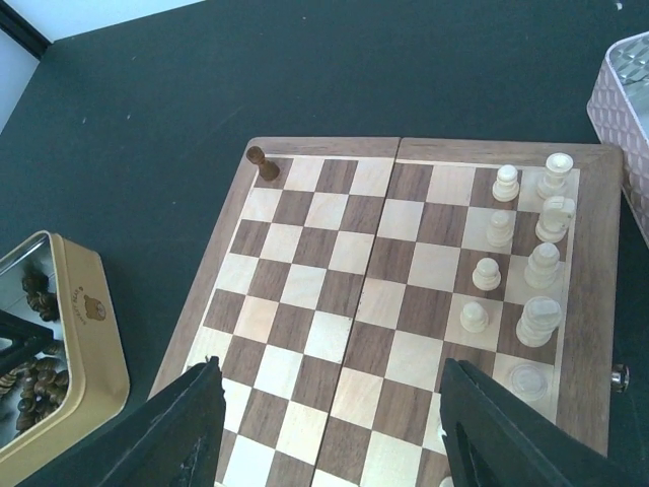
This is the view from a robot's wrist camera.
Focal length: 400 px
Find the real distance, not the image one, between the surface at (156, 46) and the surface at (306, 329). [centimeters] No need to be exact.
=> About 49 centimeters
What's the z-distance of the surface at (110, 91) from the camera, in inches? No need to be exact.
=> About 21 inches
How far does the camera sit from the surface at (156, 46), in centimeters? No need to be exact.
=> About 55 centimeters
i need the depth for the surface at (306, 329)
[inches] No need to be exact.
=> About 11 inches
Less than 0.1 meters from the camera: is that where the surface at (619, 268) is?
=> No
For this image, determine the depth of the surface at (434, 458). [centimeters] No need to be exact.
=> About 22 centimeters
